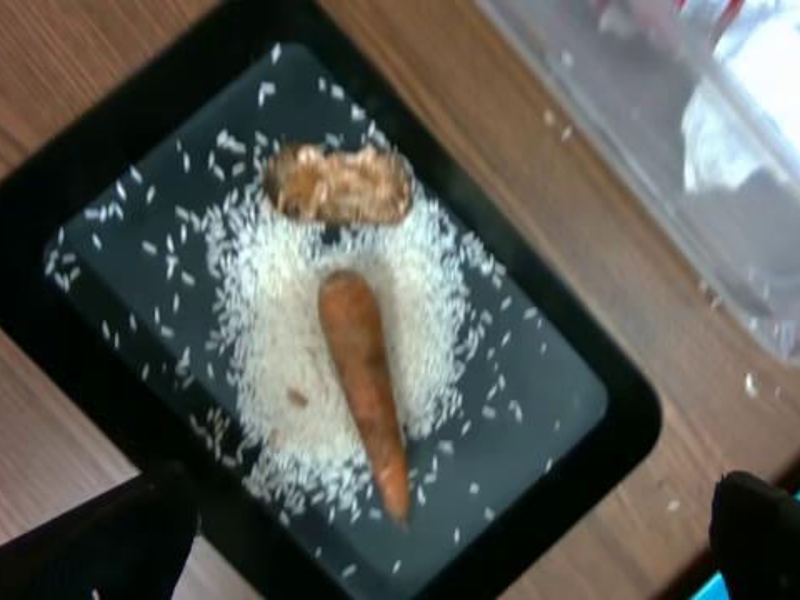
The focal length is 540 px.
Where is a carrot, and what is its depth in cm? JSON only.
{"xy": [349, 314], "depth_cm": 23.5}
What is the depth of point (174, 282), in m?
0.258
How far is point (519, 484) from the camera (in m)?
0.275
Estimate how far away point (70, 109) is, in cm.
25.7
